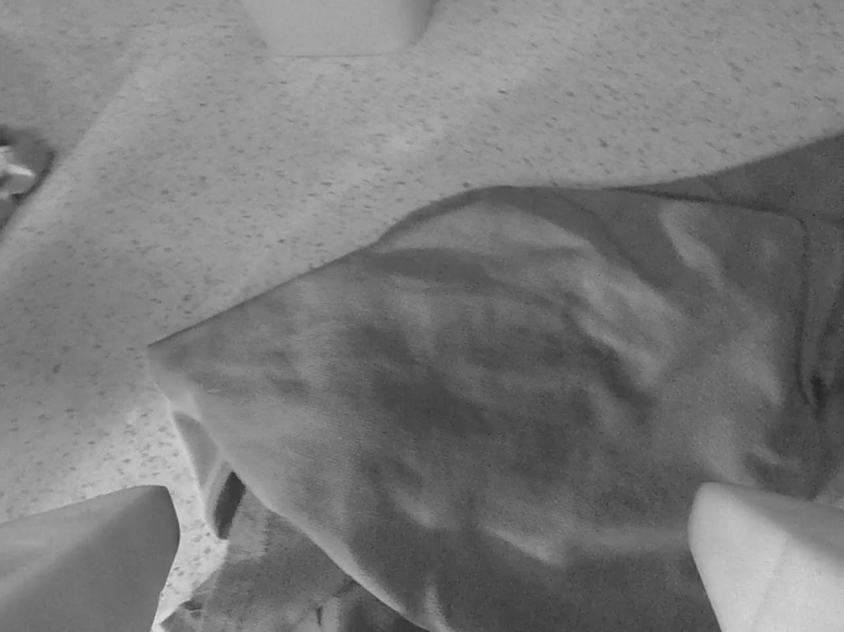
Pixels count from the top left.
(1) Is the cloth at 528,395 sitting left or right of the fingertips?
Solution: Right.
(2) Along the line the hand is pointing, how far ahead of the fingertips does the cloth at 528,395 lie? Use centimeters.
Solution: 8.7 cm.
